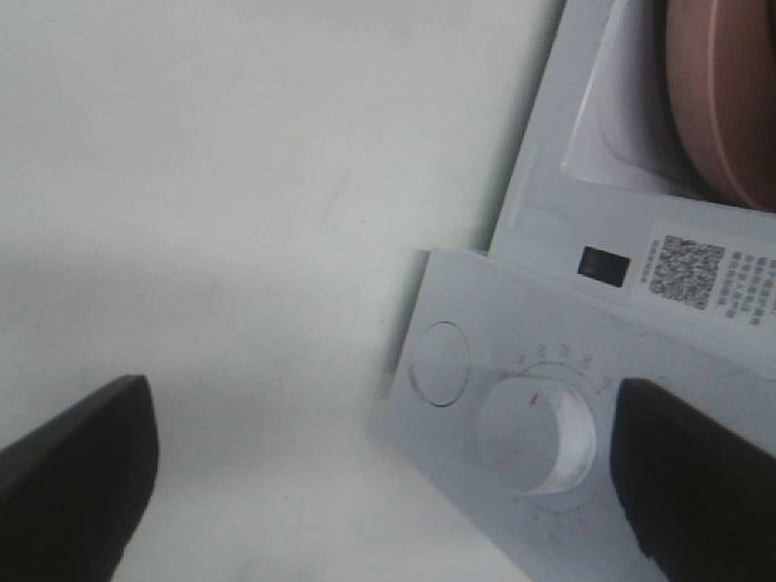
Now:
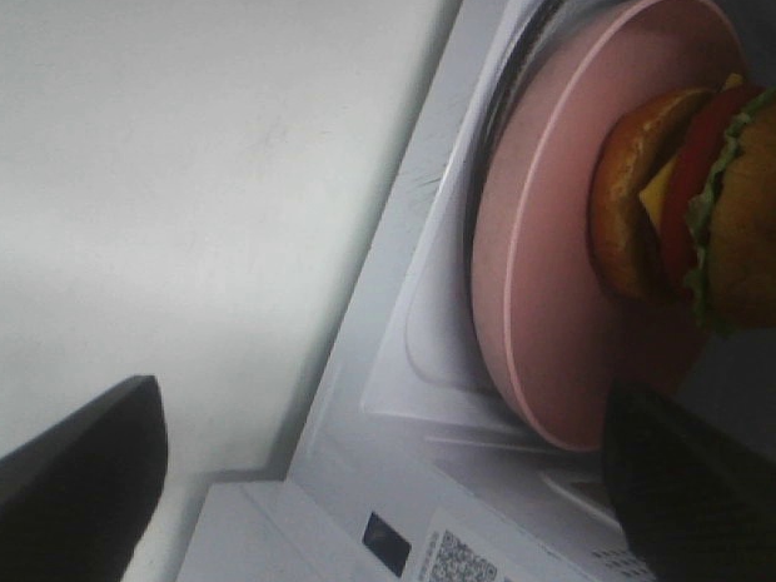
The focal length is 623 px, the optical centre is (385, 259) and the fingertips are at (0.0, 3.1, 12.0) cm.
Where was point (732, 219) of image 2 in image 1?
out of view
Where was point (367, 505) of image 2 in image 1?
[579, 243]
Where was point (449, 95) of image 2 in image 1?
out of view
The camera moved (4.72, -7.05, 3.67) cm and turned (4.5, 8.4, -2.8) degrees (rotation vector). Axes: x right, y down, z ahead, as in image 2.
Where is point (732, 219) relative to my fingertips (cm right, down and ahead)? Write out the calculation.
Same point in image 1: out of view, so can't triangulate
Depth ≈ 24.3 cm
Right of the camera = (x - centre x) · depth / focal length = (732 - 385) · 24.3 / 623 = 13.5 cm
Down from the camera = (y - centre y) · depth / focal length = (219 - 259) · 24.3 / 623 = -1.6 cm
Offset = (right, down, depth) - fingertips = (13.5, -1.6, 24.3) - (0.0, 3.1, 12.0) = (13.5, -4.7, 12.3) cm
Is that point where the fingertips would close? no
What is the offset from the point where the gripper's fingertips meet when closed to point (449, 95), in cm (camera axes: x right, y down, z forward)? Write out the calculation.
Same point in image 1: out of view, so can't triangulate
Depth ≈ 26.0 cm
Right of the camera = (x - centre x) · depth / focal length = (449 - 385) · 26.0 / 623 = 2.7 cm
Down from the camera = (y - centre y) · depth / focal length = (95 - 259) · 26.0 / 623 = -6.8 cm
Offset = (right, down, depth) - fingertips = (2.7, -6.8, 26.0) - (0.0, 3.1, 12.0) = (2.7, -9.9, 14.0) cm
Is that point where the fingertips would close? no
